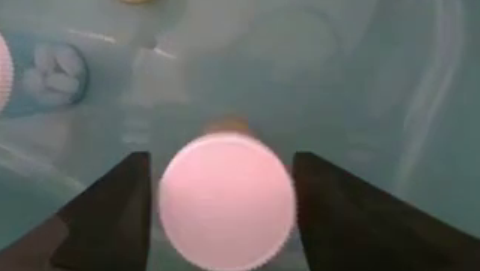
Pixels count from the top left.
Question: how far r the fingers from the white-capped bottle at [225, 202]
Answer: Approximately 1.8 centimeters.

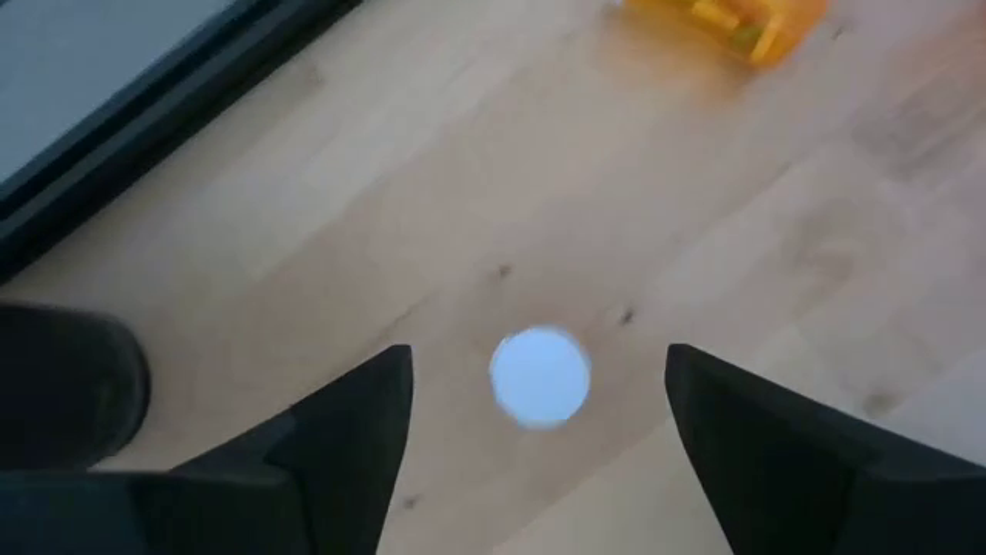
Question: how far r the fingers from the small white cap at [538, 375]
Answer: Approximately 2.4 centimeters.

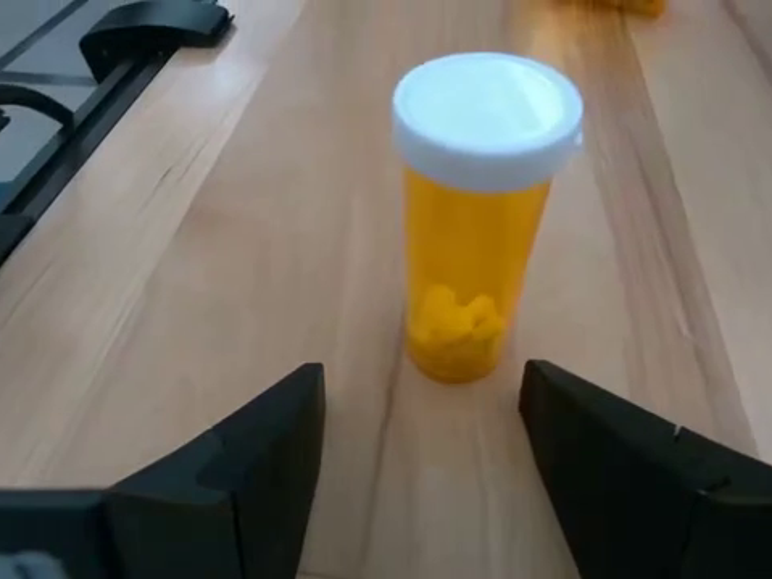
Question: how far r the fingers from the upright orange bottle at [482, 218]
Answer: Approximately 4.9 centimeters.

